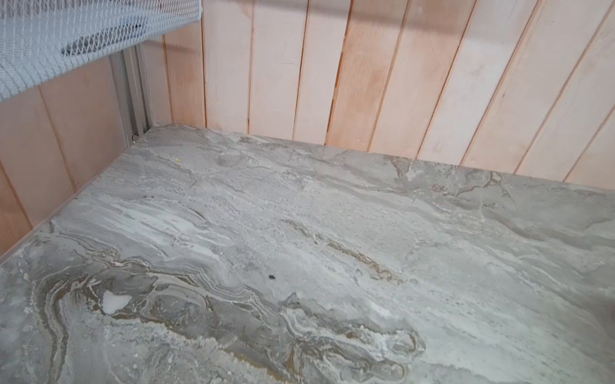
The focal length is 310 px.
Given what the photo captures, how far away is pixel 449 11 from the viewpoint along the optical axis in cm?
40.3

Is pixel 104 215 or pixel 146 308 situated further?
pixel 104 215

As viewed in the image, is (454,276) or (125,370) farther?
(454,276)

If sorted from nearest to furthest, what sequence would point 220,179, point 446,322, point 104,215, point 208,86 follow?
point 446,322, point 104,215, point 220,179, point 208,86

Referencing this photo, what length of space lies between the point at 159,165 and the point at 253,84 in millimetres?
175

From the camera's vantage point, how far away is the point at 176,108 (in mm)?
469

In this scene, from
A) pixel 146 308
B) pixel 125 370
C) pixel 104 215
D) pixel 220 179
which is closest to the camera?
pixel 125 370

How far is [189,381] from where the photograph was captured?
17.0 cm

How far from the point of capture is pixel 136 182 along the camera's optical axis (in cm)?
32.6

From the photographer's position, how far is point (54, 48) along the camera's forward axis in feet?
0.576

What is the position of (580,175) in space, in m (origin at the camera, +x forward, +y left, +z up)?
(0.487, -0.383, 0.018)

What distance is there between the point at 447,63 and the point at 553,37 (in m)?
0.111

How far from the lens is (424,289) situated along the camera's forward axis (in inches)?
10.46

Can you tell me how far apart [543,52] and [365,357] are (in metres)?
0.411

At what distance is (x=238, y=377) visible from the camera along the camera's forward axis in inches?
7.01

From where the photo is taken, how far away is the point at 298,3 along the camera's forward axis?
403 mm

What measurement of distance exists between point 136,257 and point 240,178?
0.493ft

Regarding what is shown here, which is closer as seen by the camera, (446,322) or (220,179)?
(446,322)

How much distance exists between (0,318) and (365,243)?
291 mm

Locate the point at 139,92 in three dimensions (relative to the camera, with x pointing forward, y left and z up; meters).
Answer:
(0.431, 0.242, 0.132)

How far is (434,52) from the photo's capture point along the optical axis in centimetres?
42.3

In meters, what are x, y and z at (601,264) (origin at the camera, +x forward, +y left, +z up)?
(0.333, -0.288, -0.070)

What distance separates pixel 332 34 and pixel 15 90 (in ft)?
1.148
